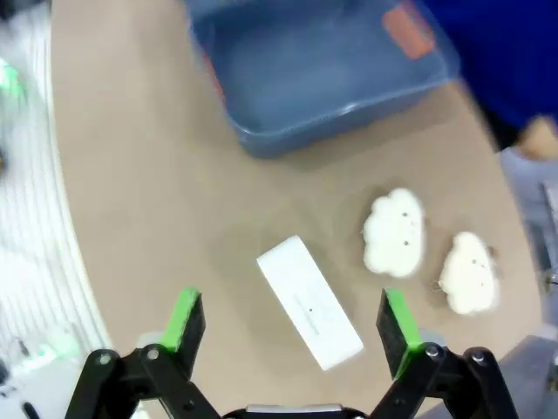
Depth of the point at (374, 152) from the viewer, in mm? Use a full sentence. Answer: The point at (374, 152) has a depth from the camera of 384 mm.
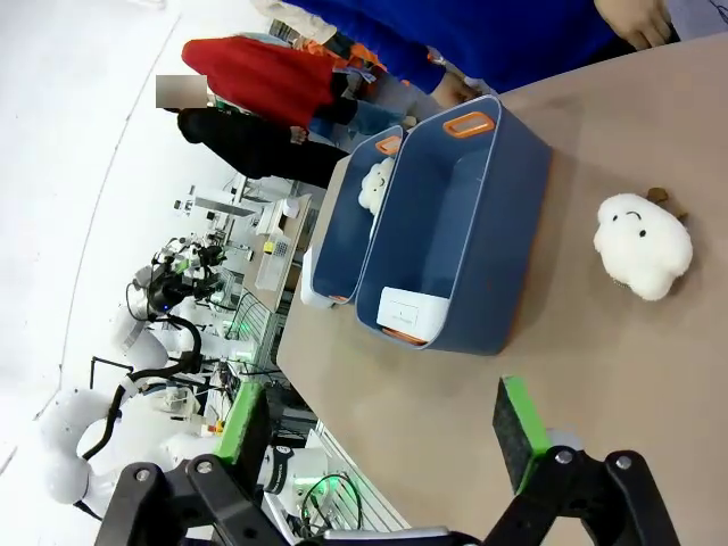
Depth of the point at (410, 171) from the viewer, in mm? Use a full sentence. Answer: The point at (410, 171) has a depth from the camera of 550 mm.
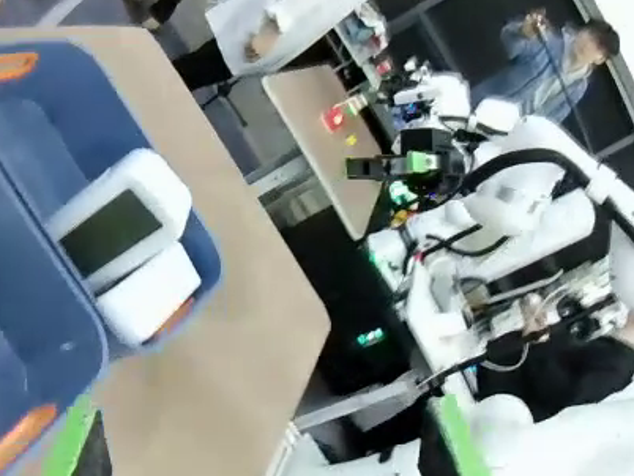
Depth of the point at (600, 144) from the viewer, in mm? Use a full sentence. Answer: The point at (600, 144) has a depth from the camera of 3987 mm.
